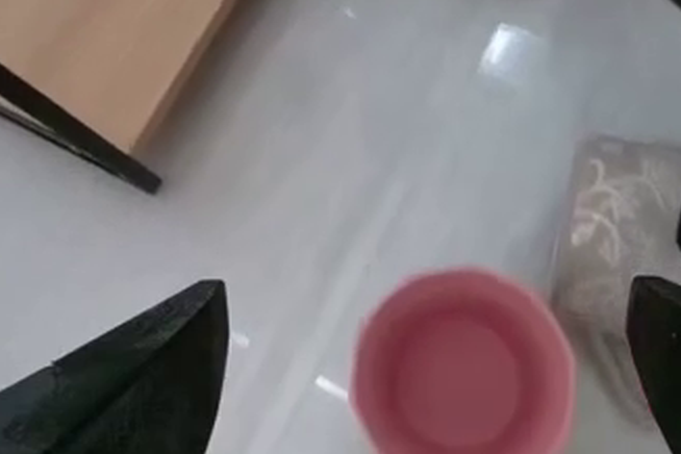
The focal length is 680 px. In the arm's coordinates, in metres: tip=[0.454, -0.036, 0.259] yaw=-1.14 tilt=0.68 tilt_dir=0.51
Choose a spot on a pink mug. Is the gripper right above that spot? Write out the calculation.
Pink mug: at (463, 386)
Where the gripper would land: (421, 388)
Gap right in the image ≈ 0.019 m
Gap up in the image ≈ 0.001 m
Image right, in the arm's axes = (cos(yaw), sin(yaw)) = (cos(-1.14), sin(-1.14)) = (0.418, -0.909)
Image up, in the arm's axes = (-sin(yaw), cos(yaw)) = (0.909, 0.418)
Move = gap right × image right + gap up × image up = 0.019 × (0.418, -0.909) + 0.001 × (0.909, 0.418) = (0.009, -0.017) m
New position = tip + move = (0.454, -0.036) + (0.009, -0.017) = (0.463, -0.053) m
Length of the move = √(0.009² + (-0.017)²) = 0.019 m
Lined up (within 0.02 m)? 0.019 < 0.02, so yes
